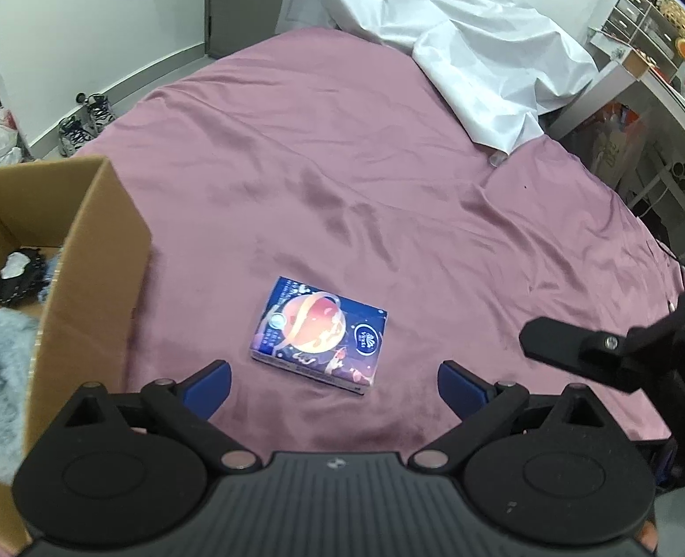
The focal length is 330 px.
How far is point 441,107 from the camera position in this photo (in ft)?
1.15

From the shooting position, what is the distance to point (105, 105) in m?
0.74

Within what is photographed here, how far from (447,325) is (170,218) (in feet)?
0.68

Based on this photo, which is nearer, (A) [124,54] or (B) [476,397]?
(B) [476,397]

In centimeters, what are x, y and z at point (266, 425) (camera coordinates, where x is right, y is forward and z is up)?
(-4.1, 16.2, -7.9)

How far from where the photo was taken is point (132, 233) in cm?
15.6

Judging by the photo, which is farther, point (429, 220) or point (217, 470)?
point (429, 220)

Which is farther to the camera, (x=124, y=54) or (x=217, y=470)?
(x=124, y=54)

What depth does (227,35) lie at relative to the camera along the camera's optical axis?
3.344 feet

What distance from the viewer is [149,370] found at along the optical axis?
165 millimetres

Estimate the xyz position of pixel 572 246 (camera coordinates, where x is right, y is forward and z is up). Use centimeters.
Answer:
(23.5, 27.5, 3.3)

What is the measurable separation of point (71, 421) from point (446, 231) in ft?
0.83

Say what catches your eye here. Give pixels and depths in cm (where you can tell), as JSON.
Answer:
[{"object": "mauve satin bedsheet", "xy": [339, 167], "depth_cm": 25.8}, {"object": "open brown corrugated cardboard box", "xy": [96, 273], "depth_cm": 12.2}, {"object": "crumpled white cloth", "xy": [484, 65], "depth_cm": 43.9}, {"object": "fluffy grey-blue plush", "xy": [6, 366]}]

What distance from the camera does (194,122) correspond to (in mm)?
259

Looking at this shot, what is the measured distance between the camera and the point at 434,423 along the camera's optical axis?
0.17m

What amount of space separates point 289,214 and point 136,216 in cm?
10.5

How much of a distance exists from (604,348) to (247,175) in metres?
0.24

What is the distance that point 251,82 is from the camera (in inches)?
12.12
